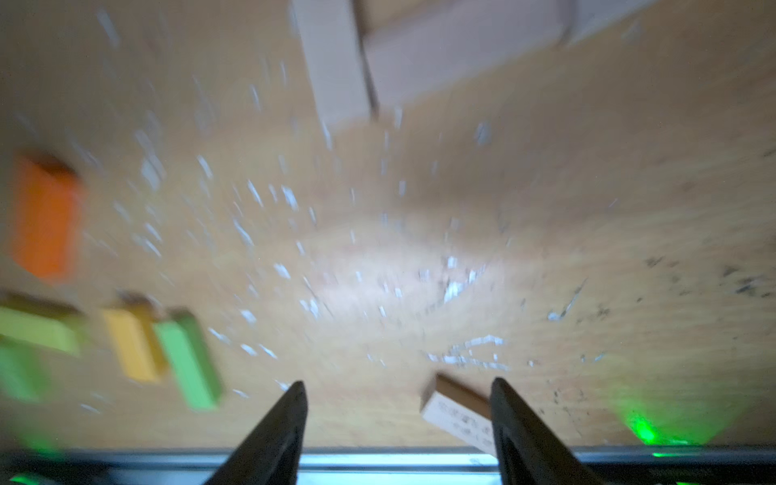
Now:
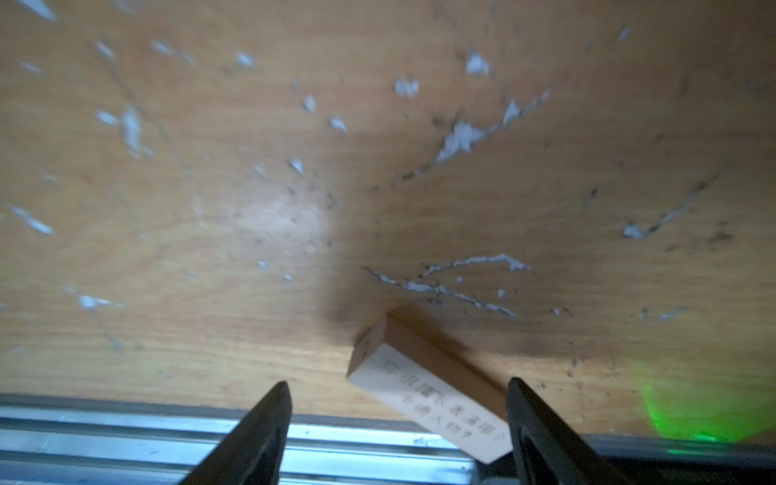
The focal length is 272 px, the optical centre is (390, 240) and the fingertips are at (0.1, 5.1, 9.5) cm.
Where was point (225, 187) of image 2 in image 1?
[351, 323]
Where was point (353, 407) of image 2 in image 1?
[427, 438]
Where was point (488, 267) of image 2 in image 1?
[483, 343]
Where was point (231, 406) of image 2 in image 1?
[355, 444]
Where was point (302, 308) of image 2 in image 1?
[391, 378]
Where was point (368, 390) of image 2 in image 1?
[433, 423]
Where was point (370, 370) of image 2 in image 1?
[431, 409]
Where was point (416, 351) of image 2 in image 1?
[455, 396]
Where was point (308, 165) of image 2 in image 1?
[387, 309]
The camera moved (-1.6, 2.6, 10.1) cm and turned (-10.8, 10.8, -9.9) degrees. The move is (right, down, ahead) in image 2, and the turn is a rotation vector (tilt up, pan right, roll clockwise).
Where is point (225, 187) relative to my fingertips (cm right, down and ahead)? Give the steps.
In image 1: (351, 323)
Lens distortion: small, but non-square pixels can throw off triangulation
Depth ≈ 8.7 cm
Right of the camera = (x - centre x) * depth / focal length = (225 - 390) * 8.7 / 272 = -5.3 cm
Down from the camera = (y - centre y) * depth / focal length = (187 - 240) * 8.7 / 272 = -1.7 cm
From the fingertips = (right, down, depth) - fingertips = (-5.3, -1.7, 8.7) - (0.1, 5.1, 9.5) = (-5.4, -6.8, -0.8) cm
If I closed now, would that point be between the fingertips? no
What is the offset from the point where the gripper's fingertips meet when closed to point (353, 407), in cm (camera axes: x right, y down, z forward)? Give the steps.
In image 1: (427, 438)
Lens distortion: small, but non-square pixels can throw off triangulation
Depth ≈ 12.7 cm
Right of the camera ≈ -1.8 cm
Down from the camera ≈ 7.3 cm
From the fingertips = (right, down, depth) - fingertips = (-1.8, 7.3, 12.7) - (0.1, 5.1, 9.5) = (-1.9, 2.2, 3.2) cm
If I closed now, would that point be between the fingertips? no
